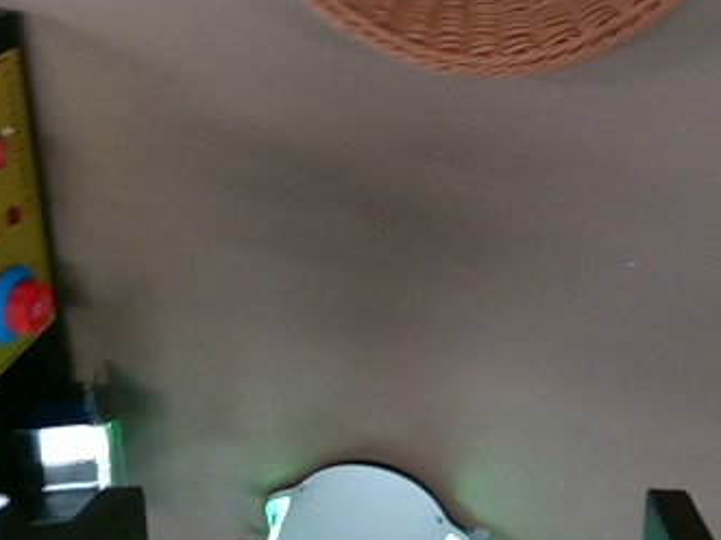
(1) Which one is closer to the lens, the spot at column 262, row 3 or the spot at column 530, row 477, in this image?
Solution: the spot at column 262, row 3
(2) What is the distance between the camera and the spot at column 288, row 68? (Unit: centimetres)
Solution: approximately 57.9 centimeters
(3) Work out how far the spot at column 595, row 432 is from the camera's viewpoint. (Unit: centimetres)
Solution: approximately 66.8 centimeters
(4) Please tell me the depth of the spot at column 617, row 264 as seen from the camera. (Unit: centimetres)
Solution: approximately 58.7 centimeters
(5) How far do you reckon the spot at column 288, row 68 is from the spot at column 530, row 477? (Unit: centimetres)
Solution: approximately 39.0 centimeters
